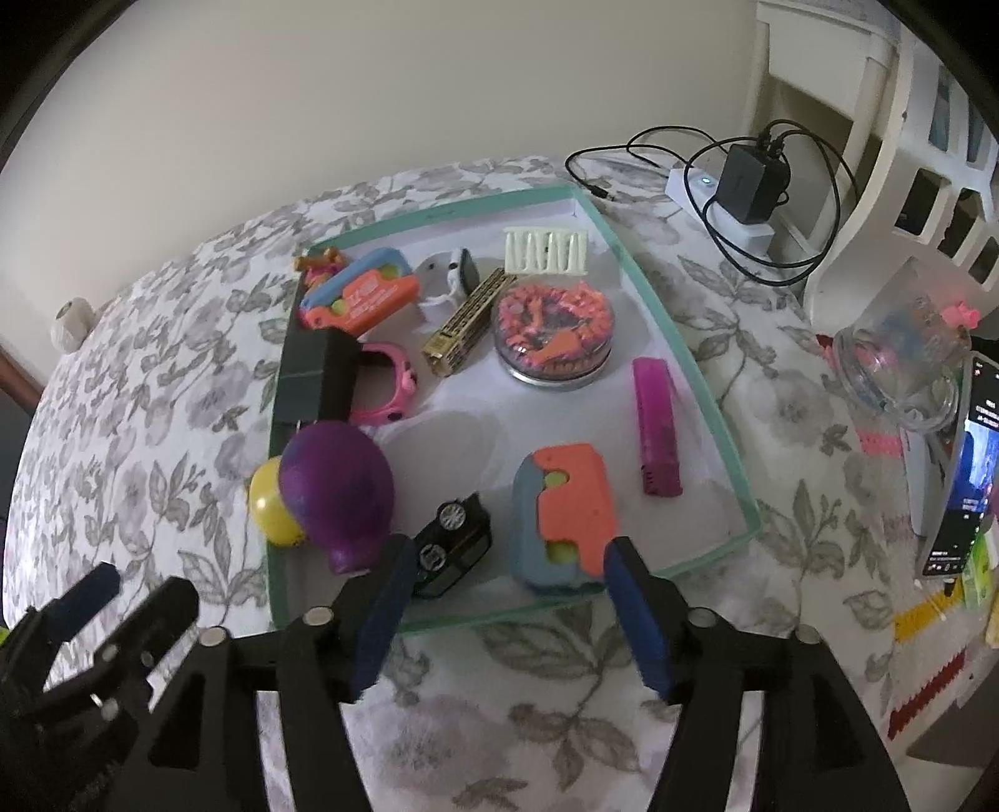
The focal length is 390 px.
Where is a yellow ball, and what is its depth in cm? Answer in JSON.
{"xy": [268, 511], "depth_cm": 15.3}
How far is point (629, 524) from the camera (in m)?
0.179
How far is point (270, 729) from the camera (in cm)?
14.0
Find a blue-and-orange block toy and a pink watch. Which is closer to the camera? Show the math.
Blue-and-orange block toy: at (563, 500), depth ≈ 15.5 cm
Pink watch: at (397, 407), depth ≈ 20.3 cm
Depths: 15.5 < 20.3
Closer to the camera: blue-and-orange block toy
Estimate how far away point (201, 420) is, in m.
0.237
